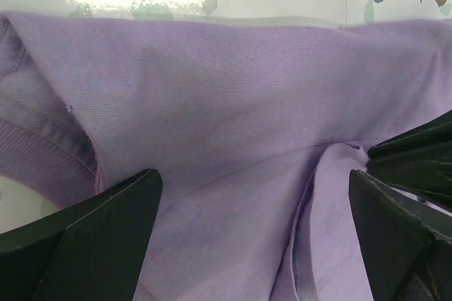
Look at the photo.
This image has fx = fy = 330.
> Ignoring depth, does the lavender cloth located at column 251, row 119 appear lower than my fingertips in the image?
no
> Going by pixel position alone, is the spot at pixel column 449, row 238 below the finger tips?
yes
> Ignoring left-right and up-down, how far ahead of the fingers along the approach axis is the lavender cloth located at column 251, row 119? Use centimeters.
2.9 centimeters
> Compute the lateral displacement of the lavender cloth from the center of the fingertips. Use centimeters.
left: 0.1 centimeters
